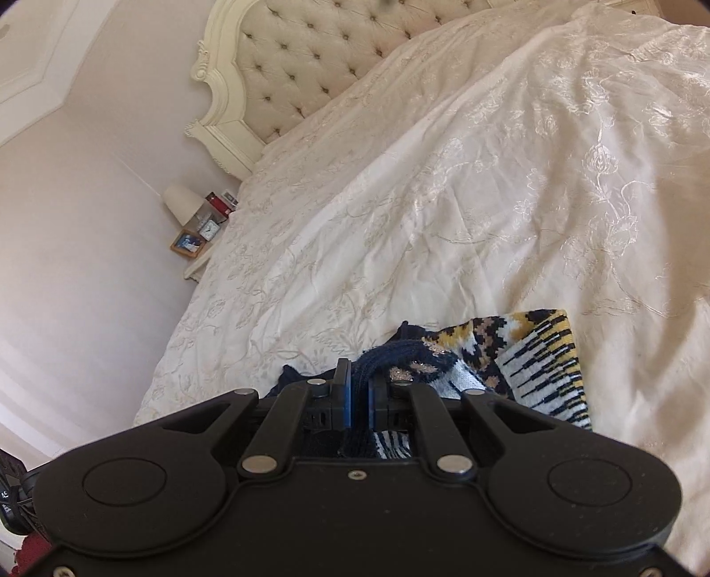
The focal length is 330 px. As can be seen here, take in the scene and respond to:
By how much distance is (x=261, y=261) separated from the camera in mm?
745

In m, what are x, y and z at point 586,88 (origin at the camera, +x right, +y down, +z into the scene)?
(0.370, -0.332, 0.364)

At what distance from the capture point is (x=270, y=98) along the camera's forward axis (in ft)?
4.437

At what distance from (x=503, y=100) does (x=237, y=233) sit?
854 millimetres

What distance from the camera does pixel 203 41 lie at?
3.536ft

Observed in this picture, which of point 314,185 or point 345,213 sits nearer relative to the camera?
point 345,213

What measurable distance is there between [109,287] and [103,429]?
64.6 centimetres

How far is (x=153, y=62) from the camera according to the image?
1.134 metres

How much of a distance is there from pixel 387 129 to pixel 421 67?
0.390 m

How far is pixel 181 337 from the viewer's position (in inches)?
32.56

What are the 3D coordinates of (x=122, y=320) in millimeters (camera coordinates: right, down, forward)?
(-1078, 124, 1222)

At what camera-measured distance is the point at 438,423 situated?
0.241 feet

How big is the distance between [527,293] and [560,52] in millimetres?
641

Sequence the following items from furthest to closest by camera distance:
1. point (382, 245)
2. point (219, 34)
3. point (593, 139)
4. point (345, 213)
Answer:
point (219, 34)
point (345, 213)
point (382, 245)
point (593, 139)

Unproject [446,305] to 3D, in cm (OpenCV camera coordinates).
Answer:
(9.2, 1.3, 34.3)

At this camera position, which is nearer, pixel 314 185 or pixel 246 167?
pixel 314 185

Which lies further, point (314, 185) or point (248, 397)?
point (314, 185)

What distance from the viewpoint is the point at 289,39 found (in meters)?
1.146

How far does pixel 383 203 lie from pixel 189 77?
56.80 inches

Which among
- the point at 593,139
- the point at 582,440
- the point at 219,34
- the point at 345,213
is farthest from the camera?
the point at 219,34

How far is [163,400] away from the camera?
0.683 m

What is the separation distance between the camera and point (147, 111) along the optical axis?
4.289ft

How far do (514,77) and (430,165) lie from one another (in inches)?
12.48
